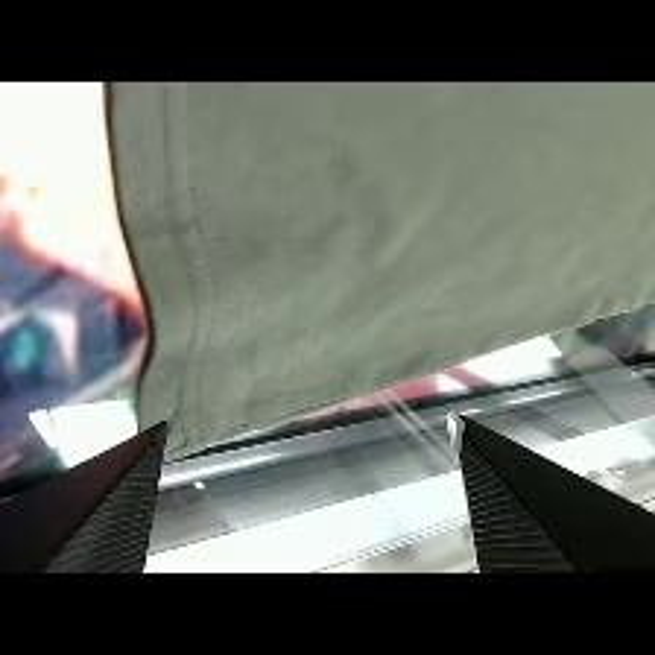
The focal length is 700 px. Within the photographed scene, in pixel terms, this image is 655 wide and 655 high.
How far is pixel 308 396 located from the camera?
26.4cm

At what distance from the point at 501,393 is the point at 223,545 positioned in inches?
5.99

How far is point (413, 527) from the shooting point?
35.1 centimetres

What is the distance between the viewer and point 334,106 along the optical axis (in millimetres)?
199

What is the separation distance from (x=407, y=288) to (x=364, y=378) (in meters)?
0.041

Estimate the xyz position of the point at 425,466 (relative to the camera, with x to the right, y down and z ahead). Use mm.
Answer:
(56, 60, 329)

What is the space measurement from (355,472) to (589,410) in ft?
0.533

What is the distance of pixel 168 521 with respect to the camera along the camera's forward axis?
0.263 m

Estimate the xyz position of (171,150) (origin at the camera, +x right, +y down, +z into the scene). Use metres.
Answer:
(-0.035, -0.049, 0.182)

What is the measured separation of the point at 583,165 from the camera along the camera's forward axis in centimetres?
26.8

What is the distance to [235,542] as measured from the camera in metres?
0.286

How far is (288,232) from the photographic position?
215 millimetres

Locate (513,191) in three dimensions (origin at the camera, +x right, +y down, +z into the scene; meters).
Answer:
(0.076, -0.054, 0.256)

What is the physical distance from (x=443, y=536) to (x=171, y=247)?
0.243 meters

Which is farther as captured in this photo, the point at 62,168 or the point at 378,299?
the point at 378,299

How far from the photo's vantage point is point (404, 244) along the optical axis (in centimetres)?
24.3

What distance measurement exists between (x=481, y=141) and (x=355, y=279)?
0.203 feet

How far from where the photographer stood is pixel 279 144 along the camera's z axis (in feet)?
0.645

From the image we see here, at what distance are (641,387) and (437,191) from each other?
251mm

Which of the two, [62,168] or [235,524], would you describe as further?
[235,524]
